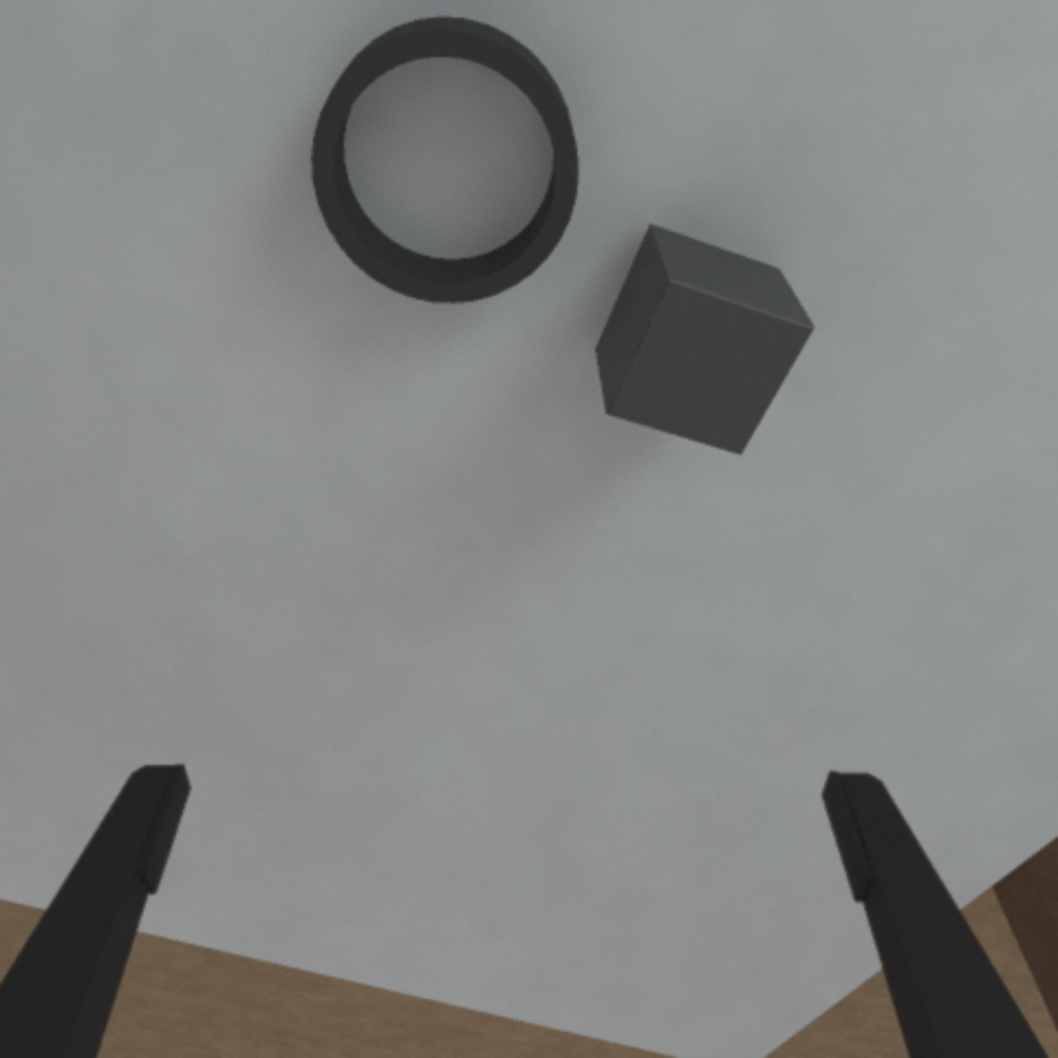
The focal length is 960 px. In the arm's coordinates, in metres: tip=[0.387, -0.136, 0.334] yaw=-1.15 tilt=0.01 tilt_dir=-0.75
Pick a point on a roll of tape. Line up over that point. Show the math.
Roll of tape: pixel (389, 252)
Spot straight below the gripper: (506, 160)
Offset right in the picture ≈ -0.043 m
Offset up in the picture ≈ -0.029 m
Picture right, in the arm's axes = (cos(yaw), sin(yaw)) = (cos(-1.15), sin(-1.15)) = (0.408, -0.913)
Picture up, in the arm's axes = (-sin(yaw), cos(yaw)) = (0.913, 0.408)
Move = offset right * picture right + offset up * picture up = -0.043 * (0.408, -0.913) + (-0.029) * (0.913, 0.408) = (-0.044, 0.027) m
Target = tip + move = (0.387, -0.136) + (-0.044, 0.027) = (0.343, -0.109) m
Distance to move = sqrt((-0.044)^2 + 0.027^2) = 0.052 m
Lined up before the move (within 0.02 m)? 0.052 >= 0.02, so no
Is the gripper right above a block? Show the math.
Block: pixel (699, 340)
Spot straight below the gripper: (506, 160)
Offset right in the picture ≈ 0.068 m
Offset up in the picture ≈ -0.045 m
Picture right, in the arm's axes = (cos(yaw), sin(yaw)) = (cos(-1.15), sin(-1.15)) = (0.408, -0.913)
Picture up, in the arm's axes = (-sin(yaw), cos(yaw)) = (0.913, 0.408)
Move = offset right * picture right + offset up * picture up = 0.068 * (0.408, -0.913) + (-0.045) * (0.913, 0.408) = (-0.013, -0.080) m
Target = tip + move = (0.387, -0.136) + (-0.013, -0.080) = (0.374, -0.216) m
Distance to move = sqrt((-0.013)^2 + (-0.080)^2) = 0.081 m
Lined up (within 0.02 m)? 0.081 >= 0.02, so no
